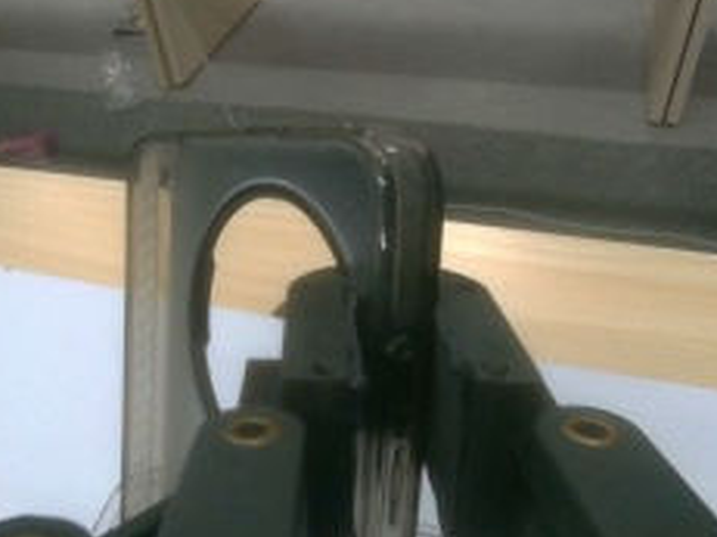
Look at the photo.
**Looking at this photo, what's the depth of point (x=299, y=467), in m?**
Roughly 0.064 m.

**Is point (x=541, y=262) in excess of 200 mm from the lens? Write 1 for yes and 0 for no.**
1

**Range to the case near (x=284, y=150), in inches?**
Somewhere near 4.0 in.

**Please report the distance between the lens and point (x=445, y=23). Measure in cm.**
Roughly 198.9 cm.

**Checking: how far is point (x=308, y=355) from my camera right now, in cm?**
Depth: 8.1 cm.

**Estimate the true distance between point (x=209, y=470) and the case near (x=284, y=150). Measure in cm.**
Roughly 5.5 cm.

